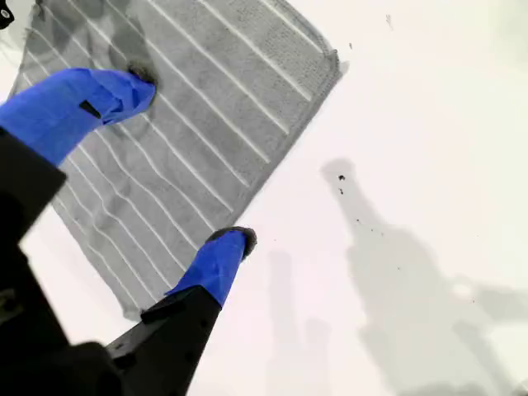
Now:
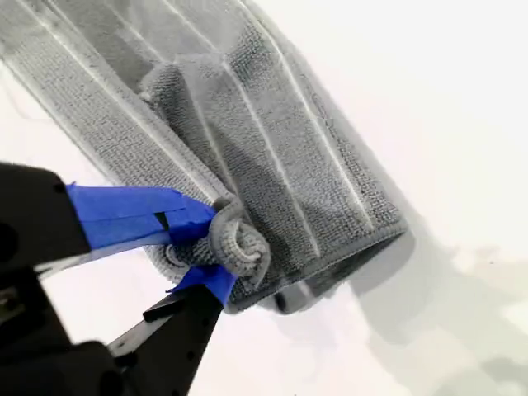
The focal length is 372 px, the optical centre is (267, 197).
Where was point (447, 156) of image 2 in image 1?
[282, 200]
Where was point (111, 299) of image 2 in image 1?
[69, 272]
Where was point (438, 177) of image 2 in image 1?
[276, 213]
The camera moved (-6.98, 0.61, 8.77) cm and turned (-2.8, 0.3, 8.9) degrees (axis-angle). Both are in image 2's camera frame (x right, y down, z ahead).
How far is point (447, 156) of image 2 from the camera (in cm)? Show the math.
Match in image 1: (282, 200)
Lens distortion: small
Corrected for the turn = (282, 200) rotated by (2.8, -0.3, -8.9) degrees = (279, 180)
Disparity in x = 279 − 447 = -168 px
Pixels from centre = 279 − 267 = 12 px
Depth = (focal length × move right − pixels from centre × move ahead) / disparity = (372 × (-6.98) − 12 × 8.77) / (-168) = (-2596.56 − 105.24) / (-168) = -2701.8 / (-168) = 16.1 cm
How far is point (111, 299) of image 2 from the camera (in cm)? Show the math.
Match in image 1: (69, 272)
Lens distortion: small
Corrected for the turn = (69, 272) rotated by (2.8, -0.3, -8.9) degrees = (81, 283)
Disparity in x = 81 − 111 = -30 px
Pixels from centre = 81 − 267 = -186 px
Depth = (focal length × move right − pixels from centre × move ahead) / disparity = (372 × (-6.98) − (-186) × 8.77) / (-30) = (-2596.56 − (-1631.22)) / (-30) = -965.34 / (-30) = 32.2 cm
